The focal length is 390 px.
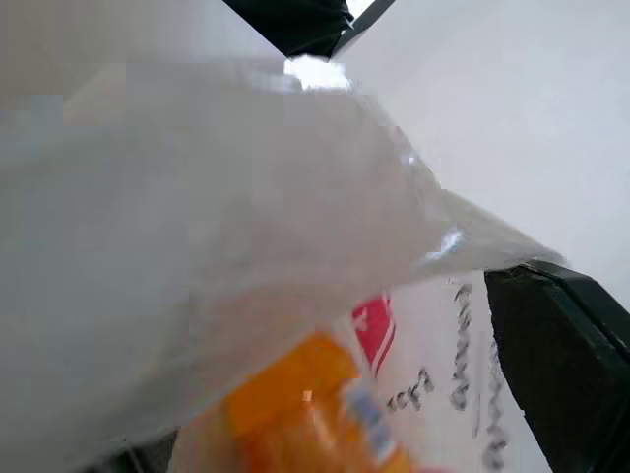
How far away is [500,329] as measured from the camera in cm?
9.1

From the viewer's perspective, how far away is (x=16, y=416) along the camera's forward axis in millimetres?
102

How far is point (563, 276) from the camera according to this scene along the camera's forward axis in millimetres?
76

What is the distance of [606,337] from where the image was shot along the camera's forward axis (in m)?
0.06

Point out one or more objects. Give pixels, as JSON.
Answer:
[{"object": "orange bottle", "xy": [310, 419]}]

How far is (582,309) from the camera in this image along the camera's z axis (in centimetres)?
6.9

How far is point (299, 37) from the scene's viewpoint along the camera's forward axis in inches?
33.62

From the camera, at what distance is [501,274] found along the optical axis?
0.09m

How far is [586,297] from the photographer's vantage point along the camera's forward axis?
0.07 m
